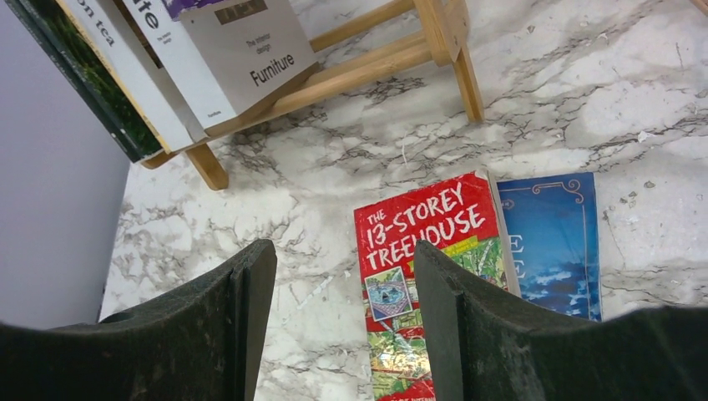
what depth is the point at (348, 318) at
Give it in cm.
Somewhere near 36.8cm.
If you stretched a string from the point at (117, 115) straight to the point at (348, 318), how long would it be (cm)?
Just about 30.2cm.
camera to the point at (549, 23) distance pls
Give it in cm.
Maybe 31.6cm.
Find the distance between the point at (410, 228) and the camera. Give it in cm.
Its depth is about 30.4cm.
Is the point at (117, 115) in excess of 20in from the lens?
Nope.
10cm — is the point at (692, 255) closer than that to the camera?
Nope.
